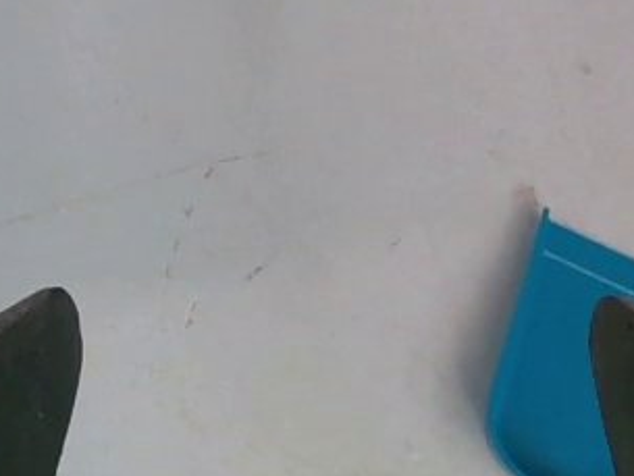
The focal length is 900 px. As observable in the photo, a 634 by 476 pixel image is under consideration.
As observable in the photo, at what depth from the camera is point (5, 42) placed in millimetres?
387

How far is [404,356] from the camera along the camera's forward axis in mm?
362

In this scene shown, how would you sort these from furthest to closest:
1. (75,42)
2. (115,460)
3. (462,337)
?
(75,42) > (462,337) > (115,460)

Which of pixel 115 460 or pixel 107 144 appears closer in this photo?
pixel 115 460

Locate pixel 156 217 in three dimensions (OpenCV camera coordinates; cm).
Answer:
(-6.6, -0.9, 37.0)

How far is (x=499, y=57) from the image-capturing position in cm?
40.6

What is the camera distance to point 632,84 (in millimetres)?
409

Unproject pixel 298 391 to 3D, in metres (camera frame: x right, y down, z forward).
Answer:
(-0.007, 0.060, 0.354)

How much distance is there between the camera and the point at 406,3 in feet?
1.347

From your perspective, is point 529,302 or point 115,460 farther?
point 529,302

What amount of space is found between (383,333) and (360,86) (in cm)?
11.1

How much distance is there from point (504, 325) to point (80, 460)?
0.576 feet

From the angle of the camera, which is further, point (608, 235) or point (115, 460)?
point (608, 235)

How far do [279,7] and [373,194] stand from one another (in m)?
0.098

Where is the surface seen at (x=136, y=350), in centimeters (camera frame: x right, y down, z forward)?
(-7.1, 4.4, 35.3)

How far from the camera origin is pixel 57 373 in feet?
0.467

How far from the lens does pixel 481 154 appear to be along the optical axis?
391 mm

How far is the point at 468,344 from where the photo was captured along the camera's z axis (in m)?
0.366

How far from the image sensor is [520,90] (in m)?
0.402

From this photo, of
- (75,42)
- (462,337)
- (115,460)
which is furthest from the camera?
(75,42)

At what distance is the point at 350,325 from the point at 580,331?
0.097 meters

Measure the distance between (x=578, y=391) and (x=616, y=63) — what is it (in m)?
0.155

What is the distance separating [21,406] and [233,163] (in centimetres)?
25.9
